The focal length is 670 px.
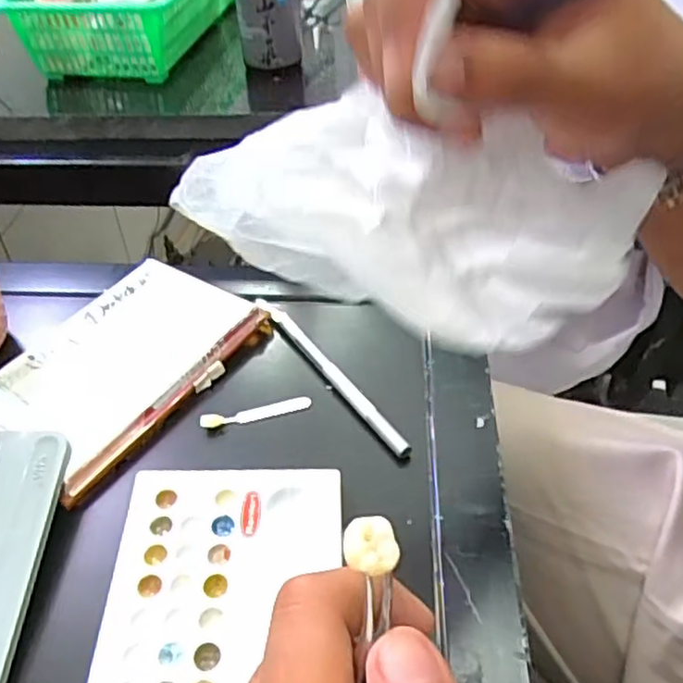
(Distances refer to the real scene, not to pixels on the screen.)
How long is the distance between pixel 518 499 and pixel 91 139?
1.192ft

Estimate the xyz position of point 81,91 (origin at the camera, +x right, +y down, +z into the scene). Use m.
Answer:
(-0.193, -0.185, 0.490)

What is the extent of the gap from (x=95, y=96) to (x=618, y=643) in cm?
49.5

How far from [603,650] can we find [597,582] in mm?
37

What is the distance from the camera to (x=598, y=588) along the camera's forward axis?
0.38 meters

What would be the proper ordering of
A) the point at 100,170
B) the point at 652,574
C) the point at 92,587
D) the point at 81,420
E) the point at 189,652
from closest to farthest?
the point at 189,652 < the point at 92,587 < the point at 81,420 < the point at 652,574 < the point at 100,170

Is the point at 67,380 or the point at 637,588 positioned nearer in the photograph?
the point at 67,380

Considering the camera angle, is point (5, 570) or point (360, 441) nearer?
point (5, 570)

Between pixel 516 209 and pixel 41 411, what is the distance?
0.783ft

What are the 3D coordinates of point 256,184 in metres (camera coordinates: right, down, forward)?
(-0.033, -0.060, 0.255)

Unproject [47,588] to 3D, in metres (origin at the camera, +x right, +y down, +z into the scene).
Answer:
(-0.122, 0.102, 0.271)

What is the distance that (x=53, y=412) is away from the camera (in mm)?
320

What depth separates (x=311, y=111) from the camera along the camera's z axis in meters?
0.23

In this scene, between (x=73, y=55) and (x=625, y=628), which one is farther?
(x=73, y=55)

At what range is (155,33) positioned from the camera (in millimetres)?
448

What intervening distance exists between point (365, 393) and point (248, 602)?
12.3 centimetres

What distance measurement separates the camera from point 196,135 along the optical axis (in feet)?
1.47

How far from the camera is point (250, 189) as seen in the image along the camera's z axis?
0.841 feet

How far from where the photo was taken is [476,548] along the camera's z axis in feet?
0.93

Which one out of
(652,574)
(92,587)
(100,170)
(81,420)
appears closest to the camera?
(92,587)

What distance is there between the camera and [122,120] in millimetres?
441

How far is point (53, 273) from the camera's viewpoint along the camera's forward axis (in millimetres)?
428

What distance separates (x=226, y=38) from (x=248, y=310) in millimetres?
324
